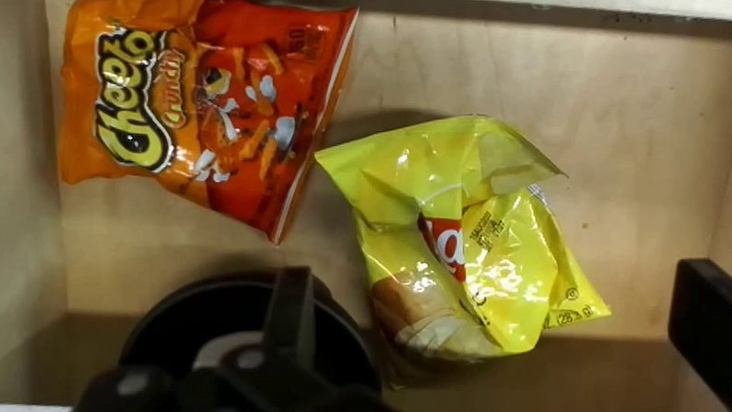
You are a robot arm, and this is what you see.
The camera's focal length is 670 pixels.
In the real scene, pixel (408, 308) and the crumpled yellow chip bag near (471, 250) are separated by 1.7 inches, point to point.
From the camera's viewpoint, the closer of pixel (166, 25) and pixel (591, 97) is pixel (166, 25).
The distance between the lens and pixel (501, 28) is 13.1 inches.
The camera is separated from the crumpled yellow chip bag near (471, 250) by 13.5 inches.
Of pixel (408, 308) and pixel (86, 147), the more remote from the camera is pixel (408, 308).
